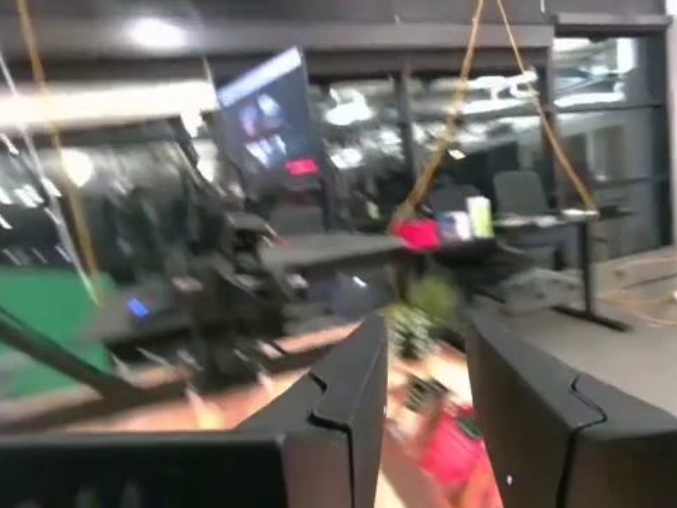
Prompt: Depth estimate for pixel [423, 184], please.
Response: 382.5 centimetres

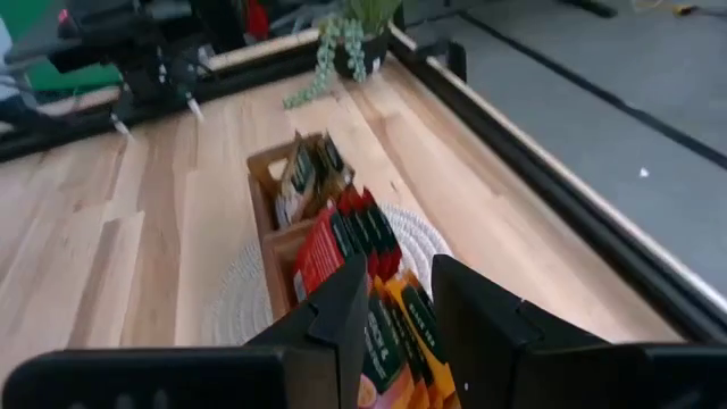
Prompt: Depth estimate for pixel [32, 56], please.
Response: 70.3 centimetres

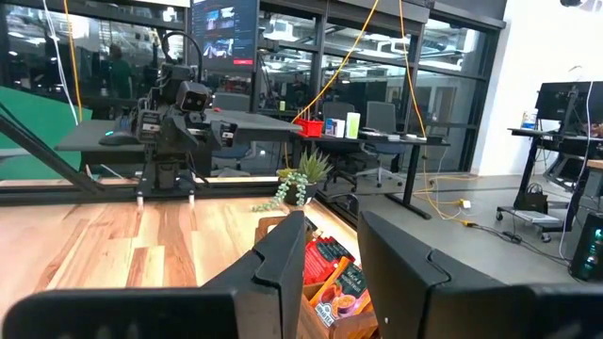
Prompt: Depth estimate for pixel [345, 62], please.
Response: 389.5 centimetres

